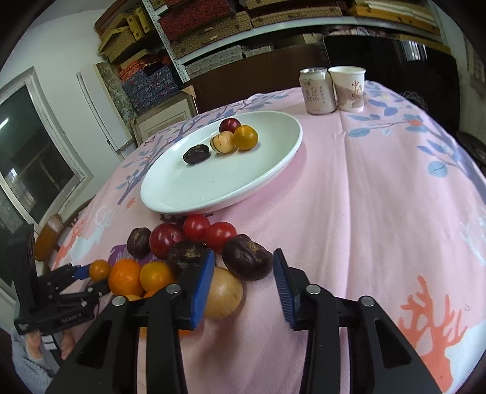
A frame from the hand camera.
Question: Which would a tape measure from the camera show a bigger reading for, the paper cup or the tan fruit near (223, 292)?
Answer: the paper cup

Question: With y measured downward from the top of the image, whose center has the higher y number, the paper cup or the dark brown fruit near (247, 261)?
Answer: the dark brown fruit

Question: Stretching a string straight from the camera to each, which of the tan fruit near (223, 292) or the paper cup needs less string?
Answer: the tan fruit

Question: Should a gripper that must stay clear of the tan fruit near (223, 292) avoid moving left from the paper cup, as seen by the camera?
Answer: yes

Question: If the image is rotated 180 degrees, which side of the dark brown fruit near (247, 261) does the paper cup end up on: right or left?
Answer: left

